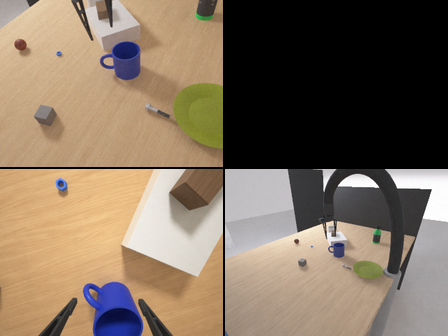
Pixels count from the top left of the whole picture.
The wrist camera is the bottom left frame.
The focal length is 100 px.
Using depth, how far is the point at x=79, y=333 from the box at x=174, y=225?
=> approx. 0.293 meters
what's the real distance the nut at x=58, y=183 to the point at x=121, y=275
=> approx. 0.208 meters
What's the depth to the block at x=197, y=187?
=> approx. 0.118 meters
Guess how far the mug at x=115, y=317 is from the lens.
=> approx. 0.217 meters
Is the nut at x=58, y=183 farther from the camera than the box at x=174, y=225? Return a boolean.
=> true
